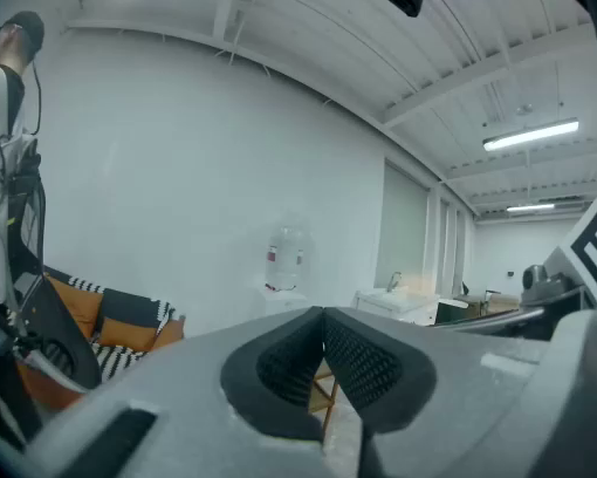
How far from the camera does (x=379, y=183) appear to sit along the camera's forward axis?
193.4 cm

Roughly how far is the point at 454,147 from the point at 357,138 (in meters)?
1.77

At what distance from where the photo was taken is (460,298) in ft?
9.03

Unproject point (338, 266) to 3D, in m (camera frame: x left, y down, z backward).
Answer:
(-0.383, 0.269, -1.660)

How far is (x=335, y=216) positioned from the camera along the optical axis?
5.381 feet

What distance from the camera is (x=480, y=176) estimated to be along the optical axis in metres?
2.12

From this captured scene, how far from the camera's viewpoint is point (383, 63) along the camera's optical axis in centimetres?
108.4

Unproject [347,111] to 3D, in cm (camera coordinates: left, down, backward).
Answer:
(-54.4, -150.5, -172.1)

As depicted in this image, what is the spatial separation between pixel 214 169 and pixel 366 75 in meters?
1.75

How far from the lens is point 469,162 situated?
2.09 m

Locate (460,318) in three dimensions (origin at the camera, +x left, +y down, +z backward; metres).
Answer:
(-2.168, 1.167, -1.753)

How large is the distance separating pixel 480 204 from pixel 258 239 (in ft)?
17.20

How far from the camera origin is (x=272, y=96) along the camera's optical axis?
1.35 metres

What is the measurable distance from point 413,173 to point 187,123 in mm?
3107

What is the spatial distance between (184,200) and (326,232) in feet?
3.83

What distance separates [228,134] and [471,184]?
14.996 ft

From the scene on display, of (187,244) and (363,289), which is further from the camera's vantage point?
(363,289)

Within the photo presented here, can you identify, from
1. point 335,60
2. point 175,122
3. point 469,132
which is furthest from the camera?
point 469,132

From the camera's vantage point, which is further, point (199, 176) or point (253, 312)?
point (253, 312)

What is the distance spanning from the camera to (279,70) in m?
1.25

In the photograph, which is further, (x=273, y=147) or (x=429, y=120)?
(x=429, y=120)

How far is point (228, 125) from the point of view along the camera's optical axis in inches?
47.92

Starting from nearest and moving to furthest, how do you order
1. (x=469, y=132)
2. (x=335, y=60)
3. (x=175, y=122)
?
(x=175, y=122) → (x=335, y=60) → (x=469, y=132)
